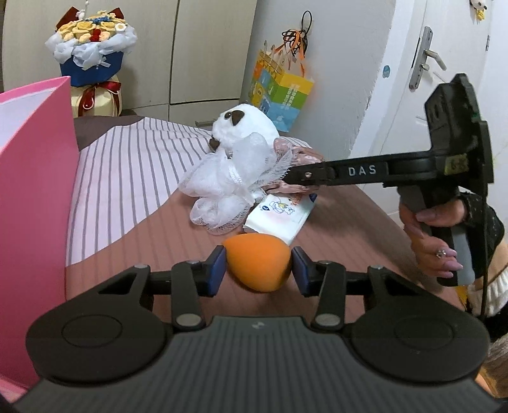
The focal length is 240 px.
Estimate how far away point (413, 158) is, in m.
0.128
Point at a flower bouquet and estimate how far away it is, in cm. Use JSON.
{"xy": [89, 48], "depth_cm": 37.4}
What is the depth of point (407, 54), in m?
0.461
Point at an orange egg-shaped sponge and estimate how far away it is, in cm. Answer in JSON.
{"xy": [258, 258], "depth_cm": 13.6}
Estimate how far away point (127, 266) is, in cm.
15.3
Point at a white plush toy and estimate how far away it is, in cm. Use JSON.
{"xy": [244, 119], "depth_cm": 25.7}
